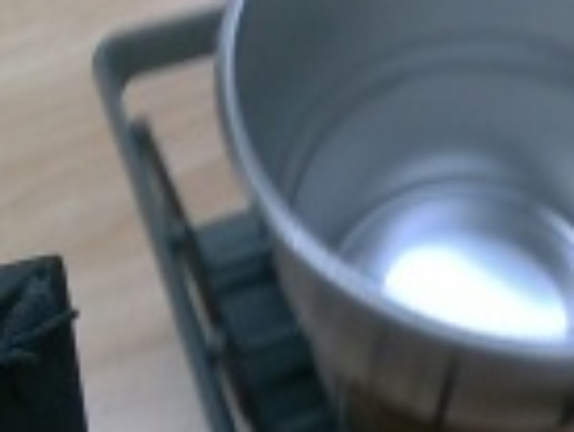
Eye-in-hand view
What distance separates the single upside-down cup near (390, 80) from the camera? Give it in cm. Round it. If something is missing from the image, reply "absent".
absent

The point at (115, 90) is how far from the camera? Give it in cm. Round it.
15

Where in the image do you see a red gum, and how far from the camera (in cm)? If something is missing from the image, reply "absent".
absent

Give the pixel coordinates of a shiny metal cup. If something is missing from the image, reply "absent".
(534, 85)

